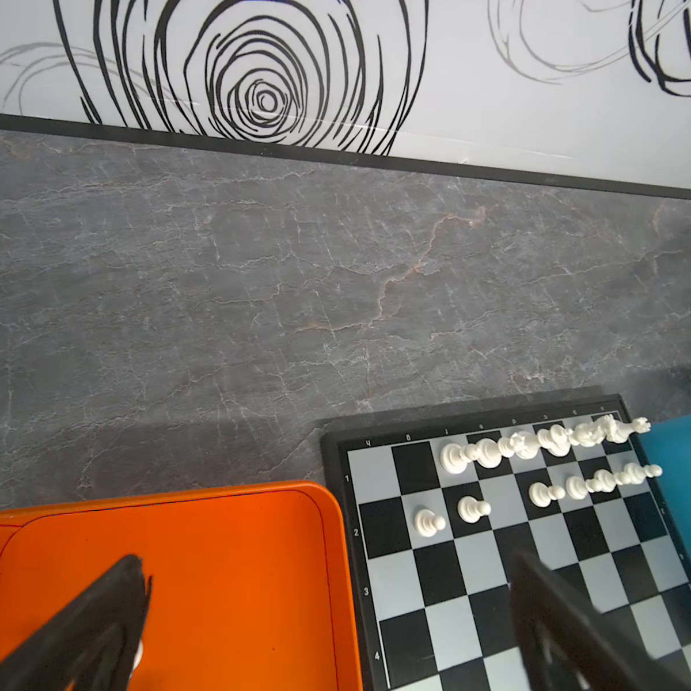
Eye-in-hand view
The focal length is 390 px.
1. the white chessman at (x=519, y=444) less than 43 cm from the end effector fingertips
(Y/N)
Y.
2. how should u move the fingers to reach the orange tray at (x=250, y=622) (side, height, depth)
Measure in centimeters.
4.5 left / 14.8 down / 7.6 forward
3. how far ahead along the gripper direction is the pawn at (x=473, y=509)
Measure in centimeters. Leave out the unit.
12.7
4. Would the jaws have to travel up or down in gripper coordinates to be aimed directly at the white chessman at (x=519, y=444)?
down
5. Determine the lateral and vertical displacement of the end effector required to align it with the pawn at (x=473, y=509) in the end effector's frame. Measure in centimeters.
10.0 right / 12.0 down
